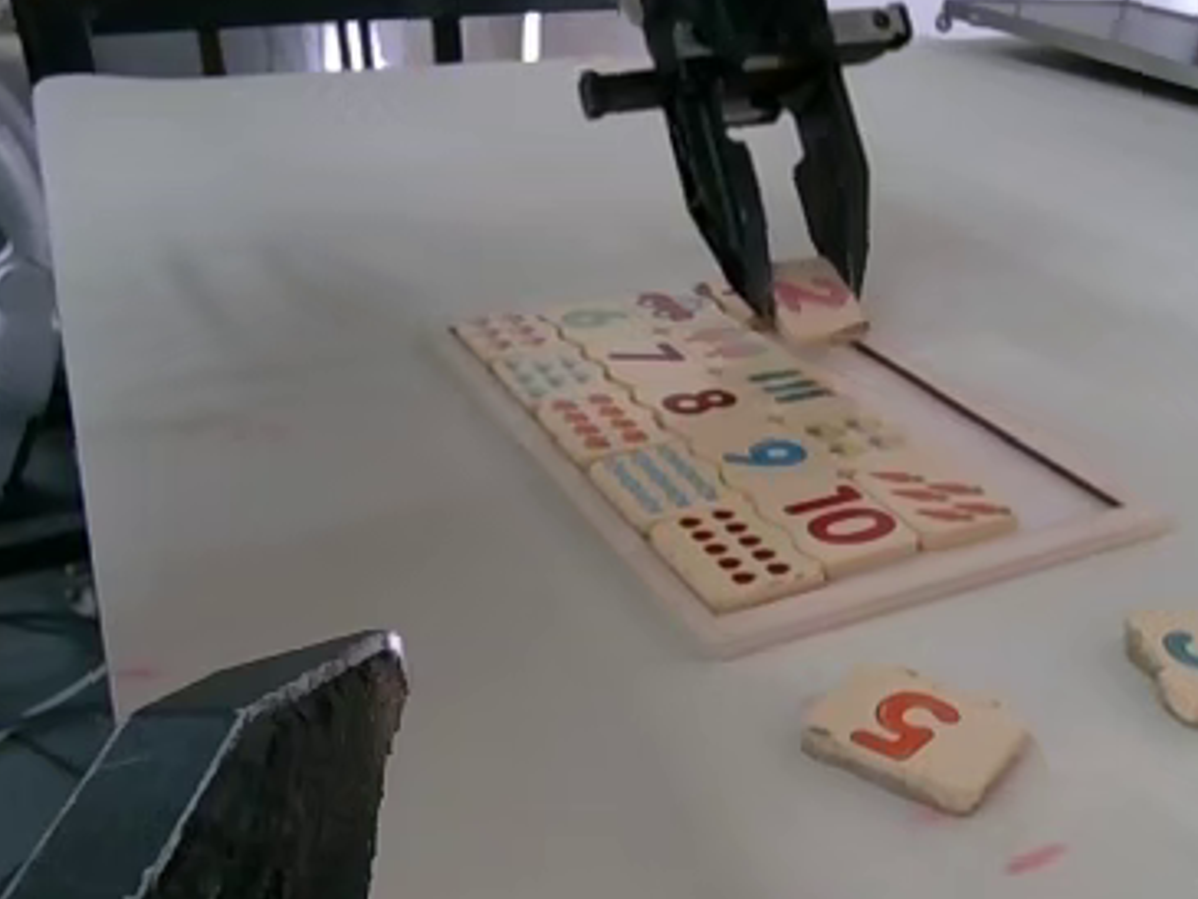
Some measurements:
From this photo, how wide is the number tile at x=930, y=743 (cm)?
3.6 cm wide.
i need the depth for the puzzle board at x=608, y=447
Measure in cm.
Roughly 33.0 cm from the viewpoint.
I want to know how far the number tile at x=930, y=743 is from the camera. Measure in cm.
Close to 22.9 cm.
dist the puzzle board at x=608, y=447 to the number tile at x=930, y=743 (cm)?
I'd say 13.6 cm.
